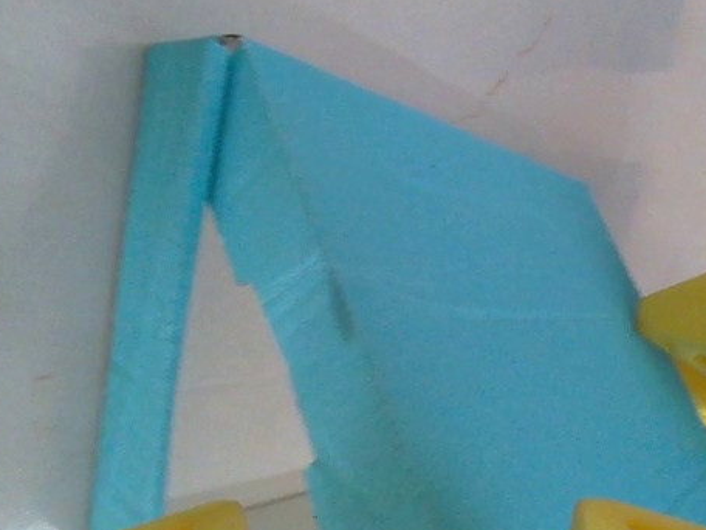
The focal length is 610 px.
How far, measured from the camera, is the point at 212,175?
5.42 inches

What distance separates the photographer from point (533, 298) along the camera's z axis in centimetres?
17.2

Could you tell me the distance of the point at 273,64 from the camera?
138 millimetres

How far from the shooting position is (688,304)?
0.695 feet

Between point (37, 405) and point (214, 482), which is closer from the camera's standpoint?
point (37, 405)

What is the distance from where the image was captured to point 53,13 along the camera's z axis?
0.13 meters

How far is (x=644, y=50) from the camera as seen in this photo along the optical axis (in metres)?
0.36

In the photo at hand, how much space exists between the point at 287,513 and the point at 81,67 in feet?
0.50

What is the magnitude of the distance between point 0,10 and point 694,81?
45.9 centimetres

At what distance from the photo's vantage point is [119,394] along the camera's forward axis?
5.85 inches

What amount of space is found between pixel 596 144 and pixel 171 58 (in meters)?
0.26

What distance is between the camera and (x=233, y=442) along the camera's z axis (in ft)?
0.61

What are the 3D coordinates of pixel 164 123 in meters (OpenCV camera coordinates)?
(-0.042, -0.031, 0.141)

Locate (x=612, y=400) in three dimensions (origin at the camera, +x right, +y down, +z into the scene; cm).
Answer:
(7.8, 4.1, 17.6)

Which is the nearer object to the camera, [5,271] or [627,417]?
[5,271]

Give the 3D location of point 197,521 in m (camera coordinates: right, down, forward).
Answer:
(-0.021, 0.035, 0.082)

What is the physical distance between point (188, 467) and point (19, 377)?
0.06 meters

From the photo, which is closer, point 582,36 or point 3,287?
point 3,287

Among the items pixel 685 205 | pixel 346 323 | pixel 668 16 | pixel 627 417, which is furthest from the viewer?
pixel 685 205

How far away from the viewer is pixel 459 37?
229mm

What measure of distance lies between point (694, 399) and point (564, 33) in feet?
0.57

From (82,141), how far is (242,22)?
5.2 centimetres

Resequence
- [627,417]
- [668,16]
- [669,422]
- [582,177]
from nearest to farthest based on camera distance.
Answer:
[627,417]
[669,422]
[582,177]
[668,16]
